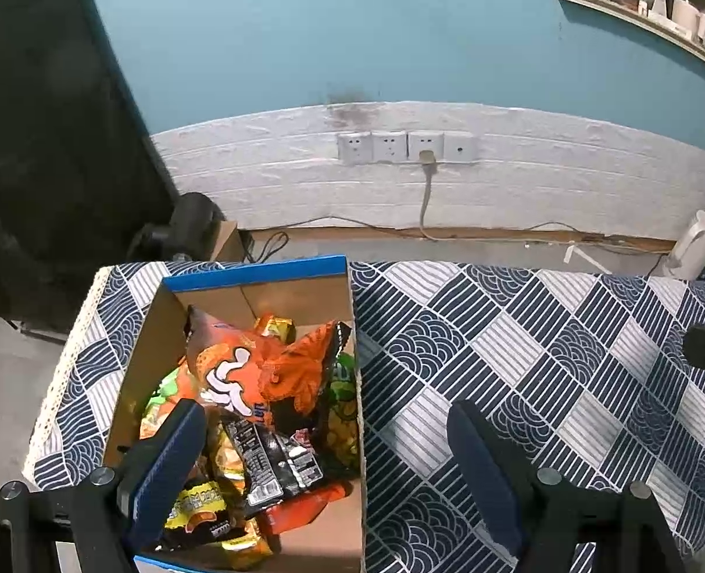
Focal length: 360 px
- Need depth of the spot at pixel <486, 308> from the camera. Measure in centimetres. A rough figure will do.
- Around 43 cm
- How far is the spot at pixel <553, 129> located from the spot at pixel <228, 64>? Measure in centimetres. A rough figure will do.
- Around 79 cm
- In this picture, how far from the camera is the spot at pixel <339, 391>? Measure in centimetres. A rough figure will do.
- Around 30 cm
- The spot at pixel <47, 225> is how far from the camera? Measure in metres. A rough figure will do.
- Around 0.53 m
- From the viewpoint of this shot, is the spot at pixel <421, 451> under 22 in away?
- Yes
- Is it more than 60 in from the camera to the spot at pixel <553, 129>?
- No
